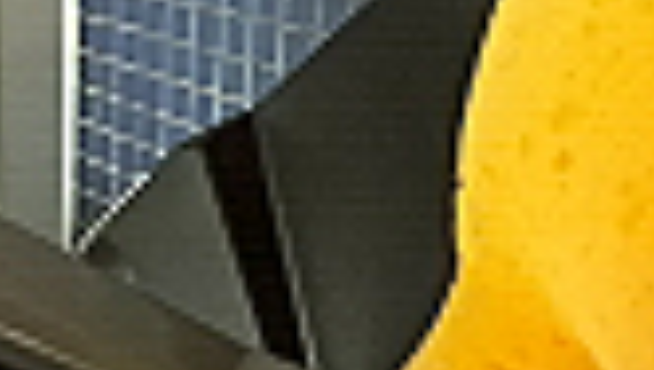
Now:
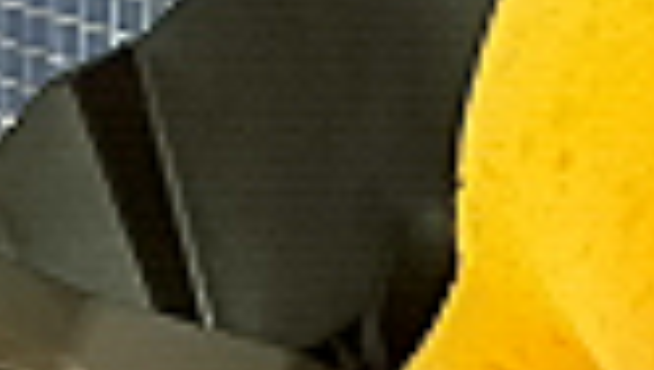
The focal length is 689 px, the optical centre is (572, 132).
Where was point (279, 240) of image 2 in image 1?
[383, 296]
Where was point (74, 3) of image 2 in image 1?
[184, 66]
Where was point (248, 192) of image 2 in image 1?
[355, 250]
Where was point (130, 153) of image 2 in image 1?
[247, 211]
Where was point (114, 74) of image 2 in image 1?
[237, 138]
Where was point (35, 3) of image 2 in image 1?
[149, 66]
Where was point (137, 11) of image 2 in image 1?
[240, 74]
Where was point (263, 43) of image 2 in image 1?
[374, 113]
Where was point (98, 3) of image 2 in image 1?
[205, 66]
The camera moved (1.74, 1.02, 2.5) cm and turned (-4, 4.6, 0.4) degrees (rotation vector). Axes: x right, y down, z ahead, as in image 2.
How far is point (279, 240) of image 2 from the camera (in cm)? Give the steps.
Same point in image 1: (383, 296)
Lens distortion: small
With the camera's turn undone = (383, 296) rotated by (4, -4.6, -0.4) degrees = (326, 251)
Disparity in x = 326 − 279 = 47 px
Pixels from centre = 326 − 572 = -246 px
Depth = (focal length × move right − pixels from centre × move ahead) / disparity = (689 × 1.74 − (-246) × 2.5) / 47 = (1198.86 − (-615)) / 47 = 1813.86 / 47 = 38.6 cm
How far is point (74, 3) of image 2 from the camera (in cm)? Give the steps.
Same point in image 1: (184, 66)
Lens distortion: small
With the camera's turn undone = (184, 66) rotated by (4, -4.6, -0.4) degrees = (103, 15)
Disparity in x = 103 − 74 = 29 px
Pixels from centre = 103 − 572 = -469 px
Depth = (focal length × move right − pixels from centre × move ahead) / disparity = (689 × 1.74 − (-469) × 2.5) / 29 = (1198.86 − (-1172.5)) / 29 = 2371.36 / 29 = 81.8 cm
